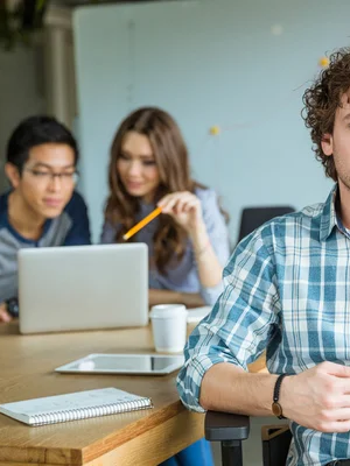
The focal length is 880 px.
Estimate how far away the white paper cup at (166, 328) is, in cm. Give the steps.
Opposite edges: (168, 304), (168, 353)
Real span ≈ 11.8 cm
Span in pixels = 353 − 304 = 49 px
Depth = focal length × real span / span in pixels = 880 × 11.8 / 49 = 211.9 cm
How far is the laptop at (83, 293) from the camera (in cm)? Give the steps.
Opposite edges: (18, 291), (148, 284)
Real span ≈ 35.5 cm
Span in pixels = √((148 − 18)² + (291 − 284)²) = 130 px
Depth = focal length × real span / span in pixels = 880 × 35.5 / 130 = 240.3 cm
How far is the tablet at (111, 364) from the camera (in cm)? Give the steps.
Opposite edges: (58, 367), (180, 367)
Real span ≈ 27.3 cm
Span in pixels = 180 − 58 = 122 px
Depth = focal length × real span / span in pixels = 880 × 27.3 / 122 = 196.9 cm
